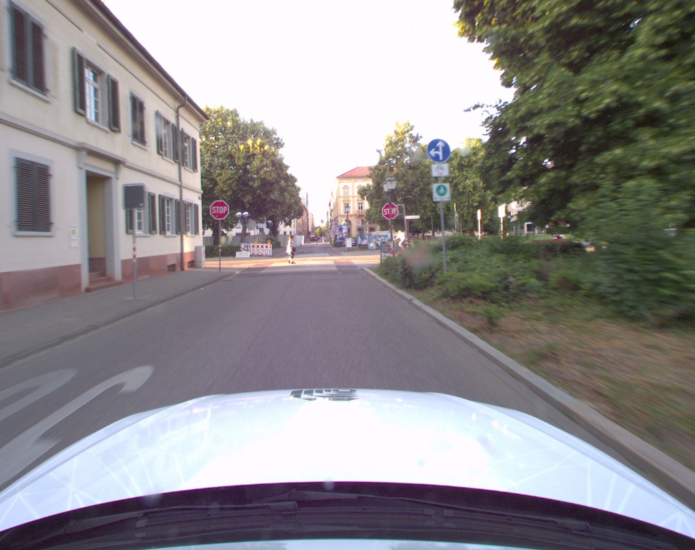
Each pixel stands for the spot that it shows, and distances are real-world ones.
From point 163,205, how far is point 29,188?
772cm

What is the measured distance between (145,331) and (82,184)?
641 cm

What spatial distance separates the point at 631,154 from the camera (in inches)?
324

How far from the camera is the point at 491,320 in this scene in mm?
6212

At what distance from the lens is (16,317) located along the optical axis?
303 inches

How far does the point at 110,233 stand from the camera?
41.3ft

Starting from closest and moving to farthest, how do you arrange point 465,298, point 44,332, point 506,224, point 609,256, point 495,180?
1. point 609,256
2. point 44,332
3. point 465,298
4. point 506,224
5. point 495,180

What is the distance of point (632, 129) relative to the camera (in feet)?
28.2

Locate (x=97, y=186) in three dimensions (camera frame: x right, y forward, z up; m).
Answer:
(-8.16, 12.40, 2.84)

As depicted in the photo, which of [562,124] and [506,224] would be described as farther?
[506,224]

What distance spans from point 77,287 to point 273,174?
2558cm

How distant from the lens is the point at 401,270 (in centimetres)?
1128

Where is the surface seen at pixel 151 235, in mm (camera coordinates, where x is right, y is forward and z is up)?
(-7802, 15444, 1542)

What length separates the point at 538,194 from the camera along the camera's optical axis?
10069 mm

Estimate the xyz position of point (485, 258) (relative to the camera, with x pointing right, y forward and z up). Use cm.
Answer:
(358, 1095, 49)

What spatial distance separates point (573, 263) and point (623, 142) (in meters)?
2.71

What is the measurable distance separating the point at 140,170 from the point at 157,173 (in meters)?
1.51

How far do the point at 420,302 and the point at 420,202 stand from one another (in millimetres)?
42760

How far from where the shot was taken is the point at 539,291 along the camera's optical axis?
8.36m

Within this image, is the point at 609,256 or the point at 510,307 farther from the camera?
the point at 510,307

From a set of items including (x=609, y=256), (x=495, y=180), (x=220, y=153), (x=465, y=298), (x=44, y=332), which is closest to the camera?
(x=609, y=256)

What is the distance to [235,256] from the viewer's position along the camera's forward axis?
33914 mm

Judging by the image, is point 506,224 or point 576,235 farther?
point 506,224
